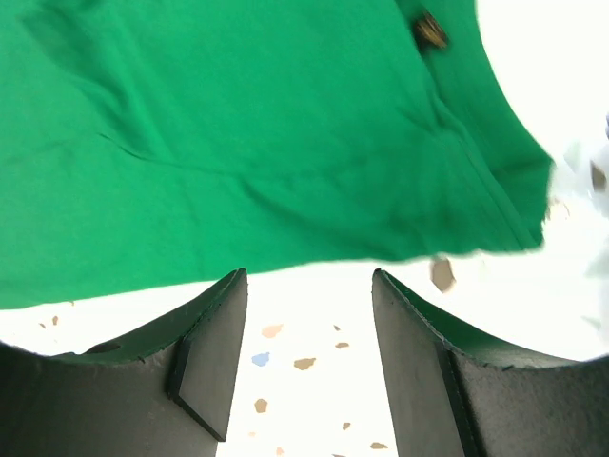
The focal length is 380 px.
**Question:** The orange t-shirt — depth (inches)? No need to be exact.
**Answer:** I don't see an orange t-shirt.

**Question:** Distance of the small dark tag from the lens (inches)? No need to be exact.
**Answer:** That's 6 inches.

